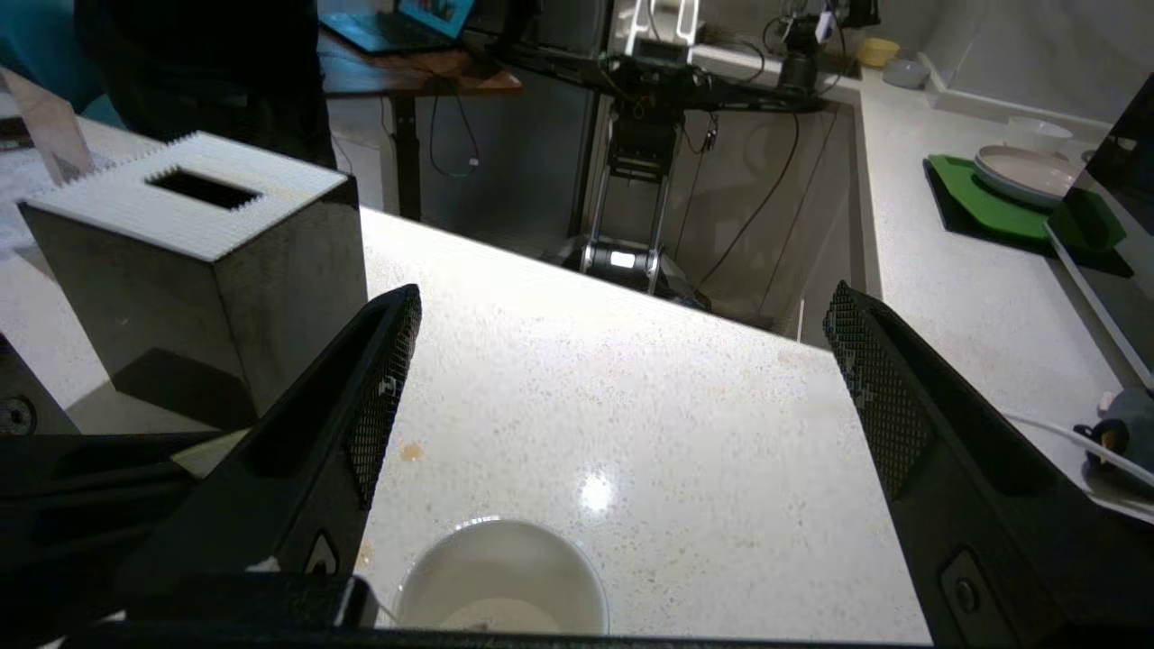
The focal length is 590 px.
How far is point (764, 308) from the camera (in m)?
1.89
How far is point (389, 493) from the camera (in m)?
0.39
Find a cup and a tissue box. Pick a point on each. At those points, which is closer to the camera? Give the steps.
Cup: pixel (501, 582), depth ≈ 26.9 cm
Tissue box: pixel (197, 261), depth ≈ 31.7 cm
Depths: 26.9 < 31.7
Answer: cup
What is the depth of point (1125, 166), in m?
0.65
